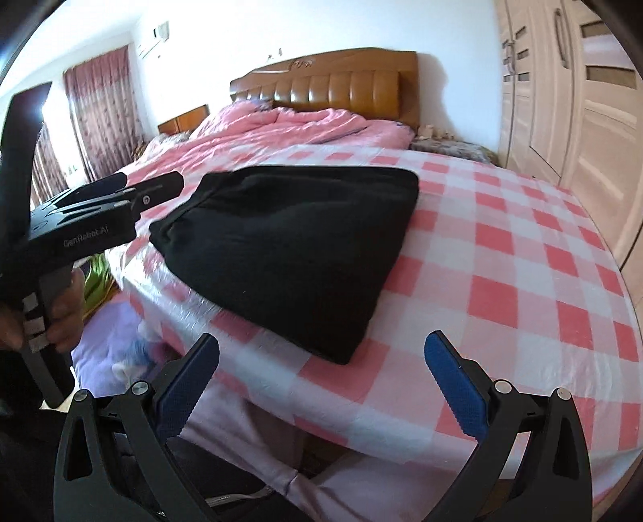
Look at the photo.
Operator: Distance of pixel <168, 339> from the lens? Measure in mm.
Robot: approx. 284 mm
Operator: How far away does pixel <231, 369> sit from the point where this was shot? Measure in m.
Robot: approx. 0.200 m
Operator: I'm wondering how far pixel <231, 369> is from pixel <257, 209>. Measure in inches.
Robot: approx. 7.1 in
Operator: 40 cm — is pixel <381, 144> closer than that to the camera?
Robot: no
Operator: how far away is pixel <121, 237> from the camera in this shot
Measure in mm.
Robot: approx. 85 mm
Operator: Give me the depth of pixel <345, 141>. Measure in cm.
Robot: approx. 108.4 cm
